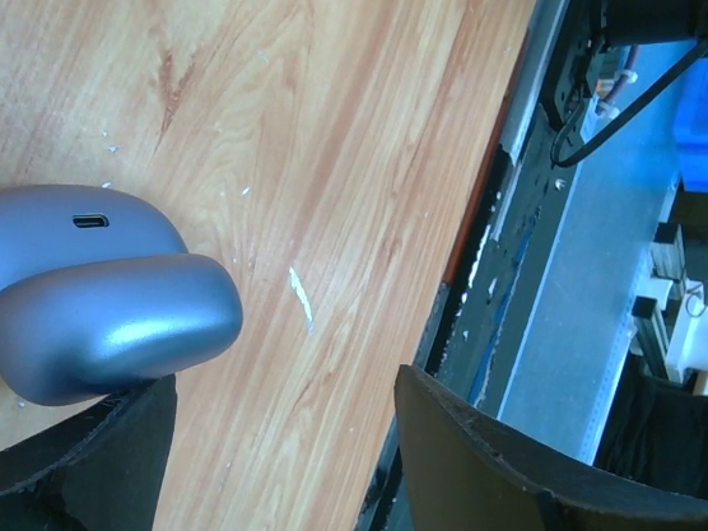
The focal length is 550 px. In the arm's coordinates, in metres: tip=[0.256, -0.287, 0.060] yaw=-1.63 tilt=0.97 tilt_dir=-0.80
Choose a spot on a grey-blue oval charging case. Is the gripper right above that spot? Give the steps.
Grey-blue oval charging case: at (27, 232)
Where the gripper would land: (173, 334)
Error right in the picture ≈ -0.055 m
Error up in the picture ≈ 0.040 m
Picture right, in the arm's axes = (cos(yaw), sin(yaw)) = (cos(-1.63), sin(-1.63)) = (-0.059, -0.998)
Picture up, in the arm's axes = (-sin(yaw), cos(yaw)) = (0.998, -0.059)
Move = error right * picture right + error up * picture up = -0.055 * (-0.059, -0.998) + 0.040 * (0.998, -0.059) = (0.043, 0.053) m
Goal = tip + move = (0.256, -0.287) + (0.043, 0.053) = (0.299, -0.234) m
Length of the move = sqrt(0.043^2 + 0.053^2) = 0.068 m
Lined up (within 0.02 m)? 0.068 >= 0.02, so no
